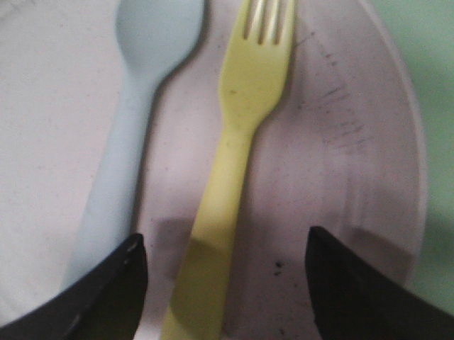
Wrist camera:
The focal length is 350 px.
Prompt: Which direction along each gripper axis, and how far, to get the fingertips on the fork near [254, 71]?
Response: Right: 8 millimeters, up: 56 millimeters, forward: 39 millimeters

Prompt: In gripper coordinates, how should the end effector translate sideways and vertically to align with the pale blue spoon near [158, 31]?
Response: Left: 28 millimeters, up: 70 millimeters

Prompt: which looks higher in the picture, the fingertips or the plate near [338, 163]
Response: The plate near [338, 163]

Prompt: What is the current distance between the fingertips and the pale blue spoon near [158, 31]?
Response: 87 millimeters

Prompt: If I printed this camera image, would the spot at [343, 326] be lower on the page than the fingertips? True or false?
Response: True

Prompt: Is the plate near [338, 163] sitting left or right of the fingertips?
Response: Right

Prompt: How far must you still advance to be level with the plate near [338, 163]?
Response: 32 millimeters

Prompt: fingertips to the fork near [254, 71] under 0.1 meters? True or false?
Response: True

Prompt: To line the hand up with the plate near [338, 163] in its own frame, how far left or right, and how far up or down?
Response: Right: 42 millimeters, up: 22 millimeters

